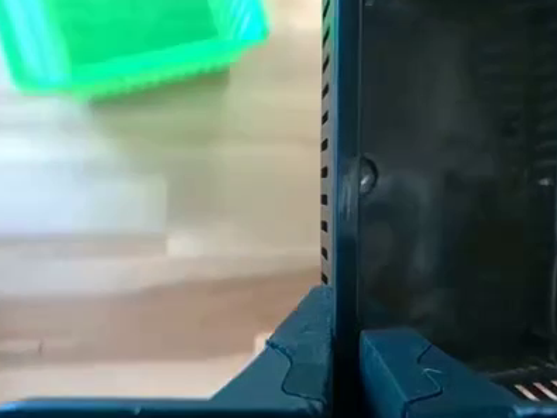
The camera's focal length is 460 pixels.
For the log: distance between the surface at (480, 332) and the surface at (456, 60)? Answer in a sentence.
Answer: The distance is about 4.2 in.
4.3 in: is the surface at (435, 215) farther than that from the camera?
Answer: yes
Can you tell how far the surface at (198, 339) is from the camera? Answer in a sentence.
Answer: It's roughly 9.8 in from the lens.
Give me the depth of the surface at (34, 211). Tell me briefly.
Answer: Somewhere near 9.7 in.
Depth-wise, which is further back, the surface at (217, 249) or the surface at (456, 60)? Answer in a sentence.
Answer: The surface at (217, 249) sits farther back.
